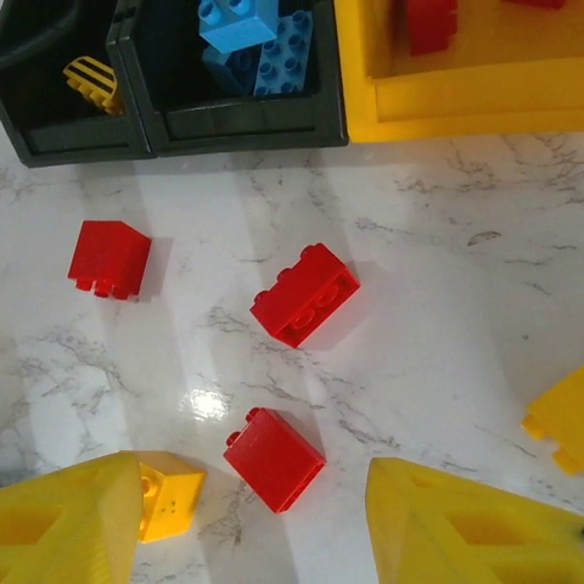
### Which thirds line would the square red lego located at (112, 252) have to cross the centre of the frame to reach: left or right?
Right

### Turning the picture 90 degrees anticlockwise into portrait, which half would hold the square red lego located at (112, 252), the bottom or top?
Bottom

